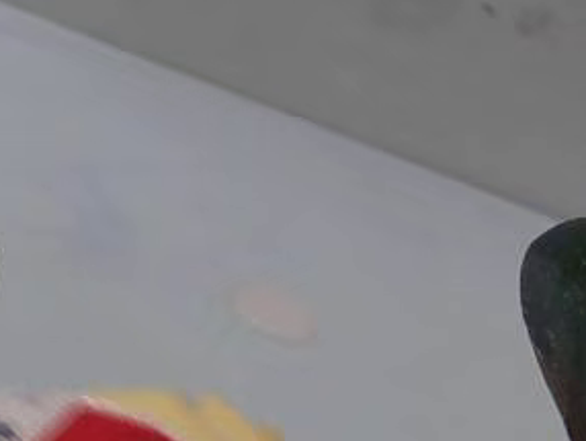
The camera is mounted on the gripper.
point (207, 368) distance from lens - 0.358 m
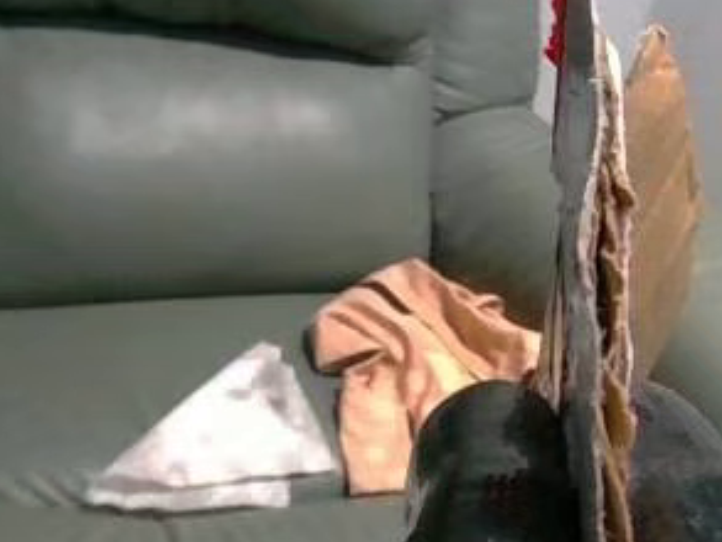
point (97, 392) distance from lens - 0.831 m
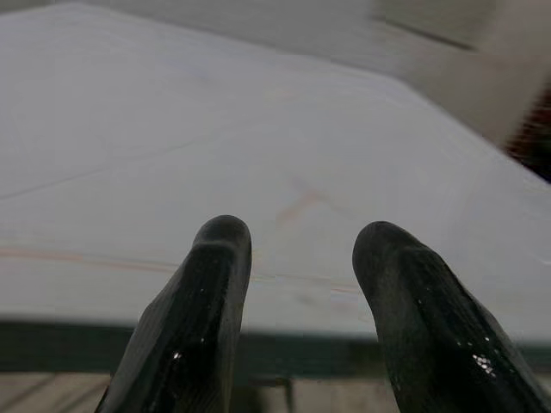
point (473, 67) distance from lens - 0.903 m
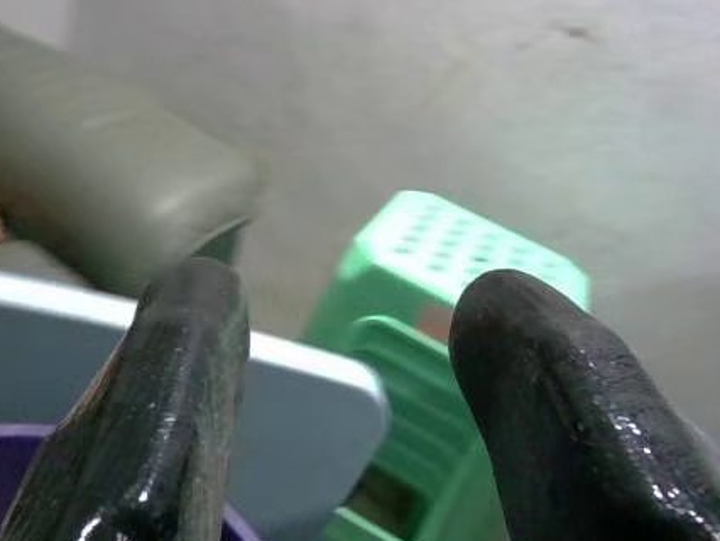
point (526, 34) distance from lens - 0.935 m
